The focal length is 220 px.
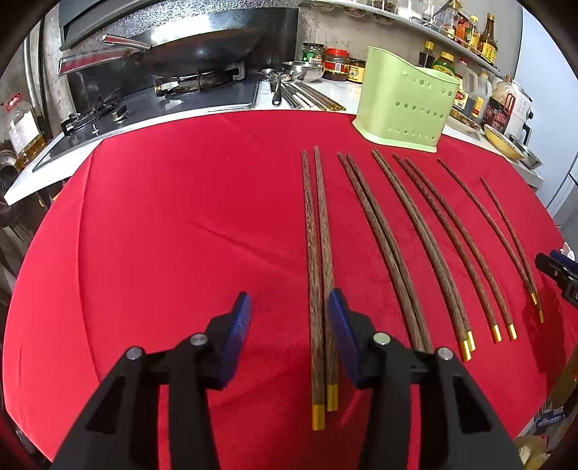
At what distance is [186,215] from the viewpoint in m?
0.175

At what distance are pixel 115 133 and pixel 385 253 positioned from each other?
494mm

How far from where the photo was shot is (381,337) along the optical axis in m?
0.074

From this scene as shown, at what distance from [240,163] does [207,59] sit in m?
0.342

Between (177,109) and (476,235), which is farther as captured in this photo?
(177,109)

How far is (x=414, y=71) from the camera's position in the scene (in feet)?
0.592

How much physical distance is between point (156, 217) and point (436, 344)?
0.244 meters

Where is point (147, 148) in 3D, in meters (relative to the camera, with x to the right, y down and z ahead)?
(-0.201, -0.136, 0.250)

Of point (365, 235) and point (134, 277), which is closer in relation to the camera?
point (134, 277)

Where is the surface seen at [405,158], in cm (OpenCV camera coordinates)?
(15.9, -11.6, 25.7)

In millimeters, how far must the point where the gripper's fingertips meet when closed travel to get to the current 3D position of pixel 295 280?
18

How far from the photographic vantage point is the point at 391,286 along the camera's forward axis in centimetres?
14.4

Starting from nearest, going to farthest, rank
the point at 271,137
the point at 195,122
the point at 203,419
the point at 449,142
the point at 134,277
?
1. the point at 203,419
2. the point at 134,277
3. the point at 271,137
4. the point at 195,122
5. the point at 449,142

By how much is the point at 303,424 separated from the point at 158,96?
65.6cm

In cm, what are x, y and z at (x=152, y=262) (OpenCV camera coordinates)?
(-10.2, 1.4, 14.6)

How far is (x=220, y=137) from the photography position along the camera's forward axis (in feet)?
0.847

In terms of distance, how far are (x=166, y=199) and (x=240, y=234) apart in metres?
0.090

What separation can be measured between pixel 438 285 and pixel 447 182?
0.173m

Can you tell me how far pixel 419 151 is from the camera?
27.7cm

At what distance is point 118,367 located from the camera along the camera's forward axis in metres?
0.053

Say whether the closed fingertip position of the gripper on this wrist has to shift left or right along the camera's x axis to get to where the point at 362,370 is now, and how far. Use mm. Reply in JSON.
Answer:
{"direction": "right", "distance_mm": 25}

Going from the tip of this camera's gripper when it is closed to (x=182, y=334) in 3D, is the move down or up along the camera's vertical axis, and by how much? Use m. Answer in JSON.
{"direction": "down", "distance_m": 0.021}

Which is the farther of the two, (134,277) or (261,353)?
(134,277)

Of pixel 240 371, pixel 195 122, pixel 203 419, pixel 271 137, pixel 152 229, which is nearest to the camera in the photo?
pixel 203 419

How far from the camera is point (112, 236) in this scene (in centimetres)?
15.8

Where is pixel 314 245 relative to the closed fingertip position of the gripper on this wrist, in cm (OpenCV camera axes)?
(1.9, -3.4, 3.0)

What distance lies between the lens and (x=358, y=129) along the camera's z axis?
29.1 centimetres
